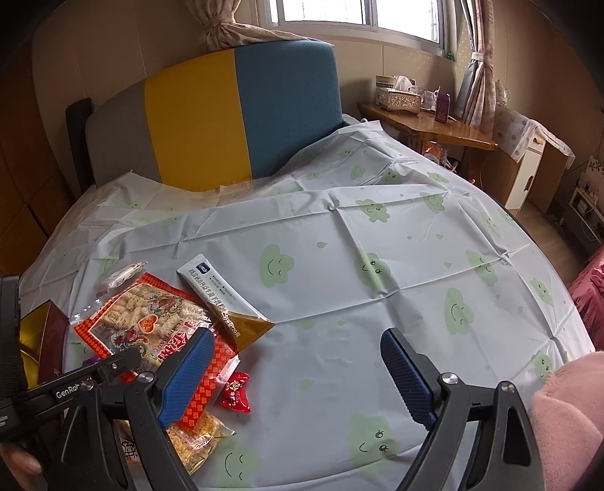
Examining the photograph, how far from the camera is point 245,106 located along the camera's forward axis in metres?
0.676

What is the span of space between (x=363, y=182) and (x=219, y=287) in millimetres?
435

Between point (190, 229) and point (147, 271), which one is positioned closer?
point (147, 271)

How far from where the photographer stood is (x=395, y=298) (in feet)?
0.814

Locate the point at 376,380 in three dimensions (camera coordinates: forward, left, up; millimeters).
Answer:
(190, -75, -110)

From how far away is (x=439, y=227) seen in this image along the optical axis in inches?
12.59

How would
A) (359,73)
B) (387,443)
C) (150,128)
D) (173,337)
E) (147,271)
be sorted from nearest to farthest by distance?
(387,443), (173,337), (147,271), (150,128), (359,73)

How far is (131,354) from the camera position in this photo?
15.9 centimetres

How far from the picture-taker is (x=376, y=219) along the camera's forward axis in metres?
0.340

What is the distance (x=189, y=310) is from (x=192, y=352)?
0.526 feet

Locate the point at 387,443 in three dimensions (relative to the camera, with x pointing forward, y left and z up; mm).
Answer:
(146, -79, -157)

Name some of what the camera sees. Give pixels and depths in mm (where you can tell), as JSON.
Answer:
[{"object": "small red candy", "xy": [236, 391], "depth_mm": 182}, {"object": "dark red gift box", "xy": [43, 340]}, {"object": "wooden side table", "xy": [426, 124], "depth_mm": 675}]

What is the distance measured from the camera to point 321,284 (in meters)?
0.271

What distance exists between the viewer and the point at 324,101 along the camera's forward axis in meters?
0.696

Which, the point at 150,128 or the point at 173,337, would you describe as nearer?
the point at 173,337

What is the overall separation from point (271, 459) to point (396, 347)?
6.09 inches

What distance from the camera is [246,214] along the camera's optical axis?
1.207 feet

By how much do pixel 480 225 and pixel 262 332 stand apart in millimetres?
398
